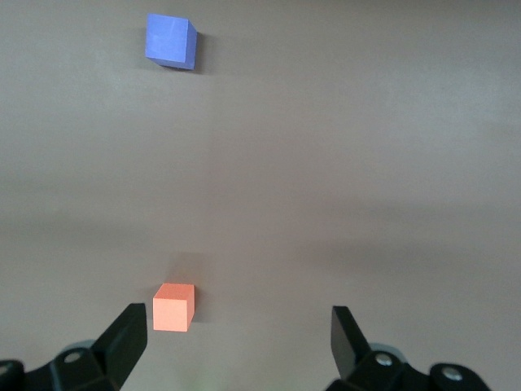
<question>Is the gripper opening of 40 millimeters too narrow to fit around the orange block located at 172,306? Return JSON.</question>
<answer>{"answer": true}</answer>
<question>answer left or right: which way must the orange block located at 172,306 move to be horizontally centred in the image? Return JSON.</question>
<answer>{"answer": "right"}</answer>
<question>Assuming the orange block located at 172,306 stays put, should the purple block located at 171,41 be carried down or up in the picture to reach it? Return JSON.</question>
<answer>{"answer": "down"}</answer>
